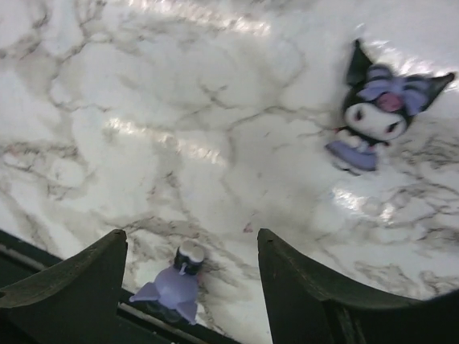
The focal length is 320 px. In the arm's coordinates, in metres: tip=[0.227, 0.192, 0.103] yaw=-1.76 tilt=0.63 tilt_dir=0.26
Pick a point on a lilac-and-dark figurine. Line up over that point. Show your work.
Lilac-and-dark figurine: at (383, 102)
Spot straight below the gripper: (233, 184)
Error right in the image ≈ 0.084 m
Error up in the image ≈ 0.059 m
Image right, in the arm's axes = (cos(yaw), sin(yaw)) = (cos(-1.76), sin(-1.76)) = (-0.188, -0.982)
Image up, in the arm's axes = (-sin(yaw), cos(yaw)) = (0.982, -0.188)
Move = error right × image right + error up × image up = 0.084 × (-0.188, -0.982) + 0.059 × (0.982, -0.188) = (0.042, -0.094) m
Goal = tip + move = (0.227, 0.192) + (0.042, -0.094) = (0.269, 0.098) m
Distance to move = √(0.042² + (-0.094)²) = 0.103 m
Lined up to begin with (within 0.02 m)? 0.103 ≥ 0.02, so no
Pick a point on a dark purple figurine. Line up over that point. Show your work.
Dark purple figurine: at (170, 296)
Spot straight below the gripper: (233, 184)
Error right in the image ≈ -0.039 m
Error up in the image ≈ -0.083 m
Image right, in the arm's axes = (cos(yaw), sin(yaw)) = (cos(-1.76), sin(-1.76)) = (-0.188, -0.982)
Image up, in the arm's axes = (-sin(yaw), cos(yaw)) = (0.982, -0.188)
Move = error right × image right + error up × image up = -0.039 × (-0.188, -0.982) + (-0.083) × (0.982, -0.188) = (-0.074, 0.054) m
Goal = tip + move = (0.227, 0.192) + (-0.074, 0.054) = (0.153, 0.246) m
Distance to move = √((-0.074)² + 0.054²) = 0.092 m
Lined up to begin with (within 0.02 m)? 0.092 ≥ 0.02, so no
